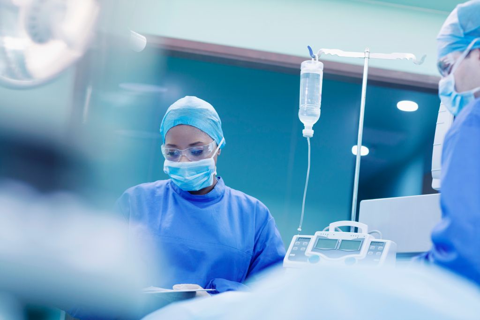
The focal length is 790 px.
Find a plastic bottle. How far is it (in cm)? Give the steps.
Pixel: (310, 95)
Edges: (308, 137), (312, 60)
Size in the image = √((312 − 308)² + (137 − 60)²) = 77 px
Physical size ≈ 26.0 cm
Distance from the camera = focal length × physical size ÷ size in the image = 790 × 26.0 ÷ 77 = 266.8 cm
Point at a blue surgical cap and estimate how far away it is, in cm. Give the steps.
Pixel: (193, 118)
Edges: (166, 112), (221, 124)
Size in the image = √((221 − 166)² + (124 − 112)²) = 56 px
Physical size ≈ 18.1 cm
Distance from the camera = focal length × physical size ÷ size in the image = 790 × 18.1 ÷ 56 = 255.3 cm
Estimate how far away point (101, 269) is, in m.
1.444
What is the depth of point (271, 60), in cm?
357.0
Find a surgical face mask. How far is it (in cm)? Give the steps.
Pixel: (192, 172)
Edges: (170, 177), (216, 167)
Size in the image = √((216 − 170)² + (177 − 167)²) = 47 px
Physical size ≈ 15.0 cm
Distance from the camera = focal length × physical size ÷ size in the image = 790 × 15.0 ÷ 47 = 252.1 cm
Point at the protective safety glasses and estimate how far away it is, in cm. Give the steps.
Pixel: (189, 152)
Edges: (163, 155), (213, 150)
Size in the image = √((213 − 163)² + (155 − 150)²) = 50 px
Physical size ≈ 16.2 cm
Distance from the camera = focal length × physical size ÷ size in the image = 790 × 16.2 ÷ 50 = 256.0 cm
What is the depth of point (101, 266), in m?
1.446
